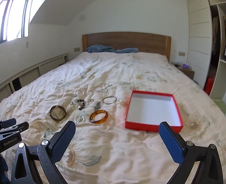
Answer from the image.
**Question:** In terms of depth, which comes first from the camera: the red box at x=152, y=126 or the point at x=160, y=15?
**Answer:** The red box at x=152, y=126

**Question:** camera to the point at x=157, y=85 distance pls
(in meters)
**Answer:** About 0.583 meters

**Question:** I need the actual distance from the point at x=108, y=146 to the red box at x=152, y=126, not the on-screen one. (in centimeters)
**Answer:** About 15.0 centimeters

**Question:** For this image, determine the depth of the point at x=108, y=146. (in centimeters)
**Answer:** About 25.5 centimeters

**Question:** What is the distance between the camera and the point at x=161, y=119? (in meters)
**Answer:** About 0.344 meters

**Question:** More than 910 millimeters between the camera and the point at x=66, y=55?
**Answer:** Yes

